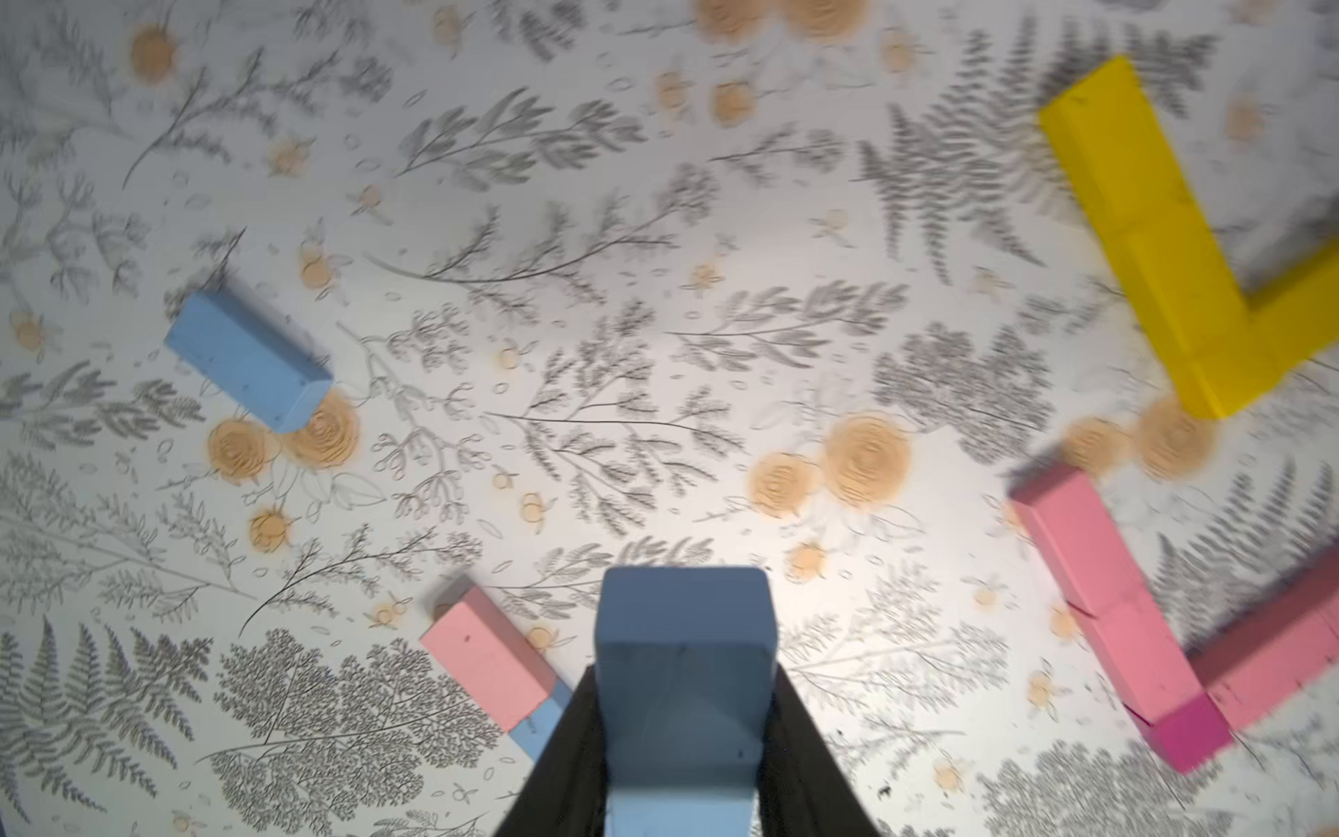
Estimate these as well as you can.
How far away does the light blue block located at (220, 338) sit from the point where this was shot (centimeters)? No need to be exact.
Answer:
20cm.
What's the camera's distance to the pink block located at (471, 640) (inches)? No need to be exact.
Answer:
9in.
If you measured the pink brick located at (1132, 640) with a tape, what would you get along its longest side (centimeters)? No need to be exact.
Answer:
6cm.
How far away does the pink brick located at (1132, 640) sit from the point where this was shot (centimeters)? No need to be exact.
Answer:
22cm.
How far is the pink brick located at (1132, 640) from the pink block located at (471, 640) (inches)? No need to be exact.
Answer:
12in.
